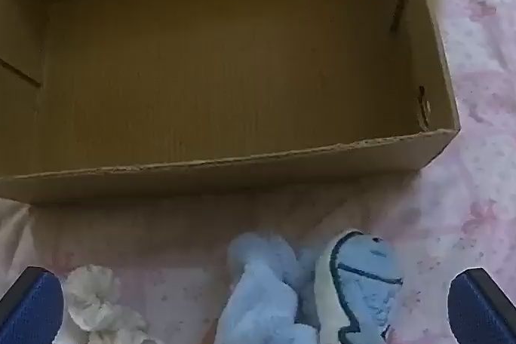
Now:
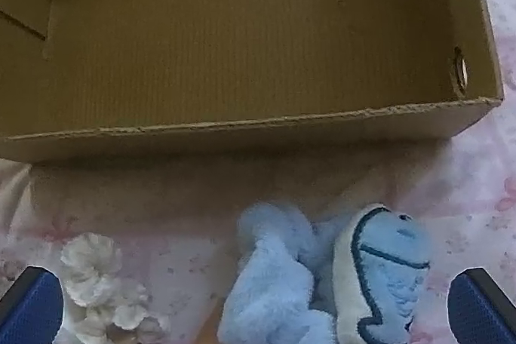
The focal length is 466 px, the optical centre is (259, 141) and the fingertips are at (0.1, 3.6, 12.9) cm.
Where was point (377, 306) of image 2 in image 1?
[355, 316]
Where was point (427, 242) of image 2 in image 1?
[398, 261]
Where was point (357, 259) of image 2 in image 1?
[335, 277]
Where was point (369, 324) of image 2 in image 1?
[348, 332]
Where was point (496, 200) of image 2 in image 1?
[462, 223]
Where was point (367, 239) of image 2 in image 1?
[343, 259]
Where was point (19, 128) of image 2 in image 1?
[21, 168]
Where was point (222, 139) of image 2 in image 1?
[209, 176]
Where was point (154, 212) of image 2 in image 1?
[147, 246]
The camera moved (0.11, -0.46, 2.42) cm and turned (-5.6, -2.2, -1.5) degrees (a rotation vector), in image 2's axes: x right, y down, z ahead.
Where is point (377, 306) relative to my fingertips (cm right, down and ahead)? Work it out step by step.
Match in image 1: (355, 316)
Lens distortion: large, but it mostly cancels out here
Without the rotation = (355, 316) rotated by (5.6, 2.2, 1.5) degrees = (367, 270)
Shift in y = 270 - 306 = -36 px
Pixels from centre = 270 - 141 = 129 px
Depth = (focal length * move down - pixels from centre * move ahead) / shift = (466 * (-0.46) - 129 * 2.42) / (-36) = (-214.36 - 312.18) / (-36) = -526.54 / (-36) = 14.6 cm
Right of the camera: about 4.0 cm
Down from the camera: about 5.5 cm
Offset = (right, down, depth) - fingertips = (4.0, 5.5, 14.6) - (0.1, 3.6, 12.9) = (3.9, 1.9, 1.7) cm
Is that point where the fingertips would close? no
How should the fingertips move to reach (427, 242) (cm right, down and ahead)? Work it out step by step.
Match in image 1: (398, 261)
Lens distortion: too large to triangulate
Depth: about 17.4 cm
Right of the camera: about 6.7 cm
Down from the camera: about 4.0 cm
Offset = (right, down, depth) - fingertips = (6.7, 4.0, 17.4) - (0.1, 3.6, 12.9) = (6.6, 0.4, 4.5) cm
Is that point where the fingertips would close? no
